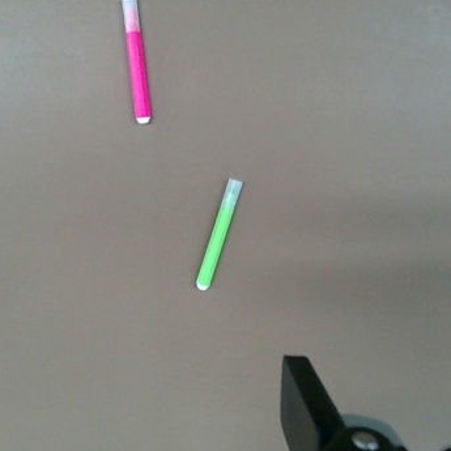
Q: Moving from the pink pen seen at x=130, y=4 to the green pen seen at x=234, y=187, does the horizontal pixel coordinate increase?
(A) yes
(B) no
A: A
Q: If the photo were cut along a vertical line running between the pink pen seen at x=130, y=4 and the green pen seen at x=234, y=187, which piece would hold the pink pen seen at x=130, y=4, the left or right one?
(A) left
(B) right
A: A
